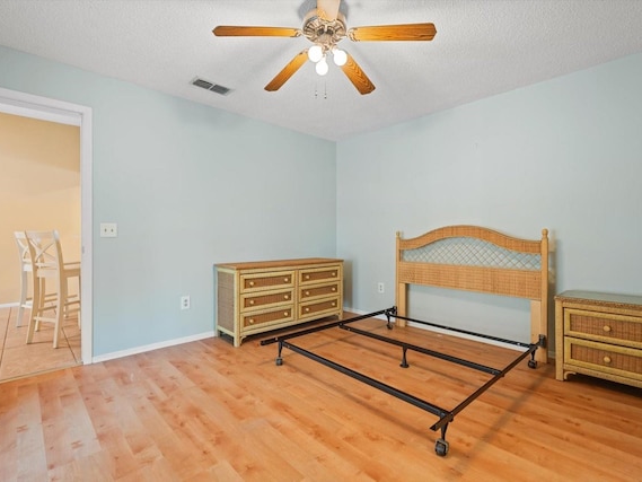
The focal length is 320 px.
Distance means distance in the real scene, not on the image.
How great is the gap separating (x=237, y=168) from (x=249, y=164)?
0.17m

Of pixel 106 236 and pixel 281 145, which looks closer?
pixel 106 236

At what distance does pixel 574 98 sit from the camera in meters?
2.42

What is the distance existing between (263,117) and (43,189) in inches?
147

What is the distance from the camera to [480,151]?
9.77 feet

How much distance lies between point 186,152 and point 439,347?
9.66 ft

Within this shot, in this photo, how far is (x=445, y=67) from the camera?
2372 mm

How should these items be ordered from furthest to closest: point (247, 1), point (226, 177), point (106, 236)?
point (226, 177) → point (106, 236) → point (247, 1)

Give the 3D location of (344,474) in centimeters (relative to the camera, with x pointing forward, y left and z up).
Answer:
(135, -10, -99)

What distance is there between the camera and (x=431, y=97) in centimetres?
292

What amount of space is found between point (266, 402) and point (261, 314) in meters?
1.20

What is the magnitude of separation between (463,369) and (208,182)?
2.82 m

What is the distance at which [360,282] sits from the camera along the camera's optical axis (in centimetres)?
409

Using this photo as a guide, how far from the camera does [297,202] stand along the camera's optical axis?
3.99 metres

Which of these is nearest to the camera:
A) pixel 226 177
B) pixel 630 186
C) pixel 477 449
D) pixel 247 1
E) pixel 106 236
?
pixel 477 449

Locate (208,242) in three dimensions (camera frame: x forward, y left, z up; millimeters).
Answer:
(3255, 1120, -11)

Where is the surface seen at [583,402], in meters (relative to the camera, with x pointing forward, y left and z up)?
(1.88, -1.60, -0.98)

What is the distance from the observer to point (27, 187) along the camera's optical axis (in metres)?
4.76

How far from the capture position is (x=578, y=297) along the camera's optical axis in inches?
83.9

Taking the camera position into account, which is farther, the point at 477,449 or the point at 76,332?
the point at 76,332

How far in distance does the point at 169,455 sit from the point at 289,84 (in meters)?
2.64

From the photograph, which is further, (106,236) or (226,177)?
(226,177)

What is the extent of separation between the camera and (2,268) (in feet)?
15.2
